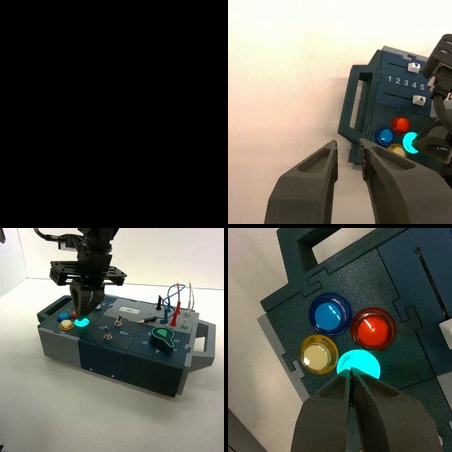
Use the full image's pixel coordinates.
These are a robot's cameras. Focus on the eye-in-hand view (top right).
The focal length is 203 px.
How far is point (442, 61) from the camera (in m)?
0.174
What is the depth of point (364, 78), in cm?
36.5
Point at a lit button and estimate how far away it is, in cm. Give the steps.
Pixel: (410, 142)
Opposite edges: (409, 132), (410, 153)
Size in pixels = √((410 − 409)² + (153 − 132)²) = 21 px
Real size ≈ 3.3 cm
Depth = focal length × real size ÷ size in pixels = 203 × 3.3 ÷ 21 = 31.9 cm
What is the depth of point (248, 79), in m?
0.399
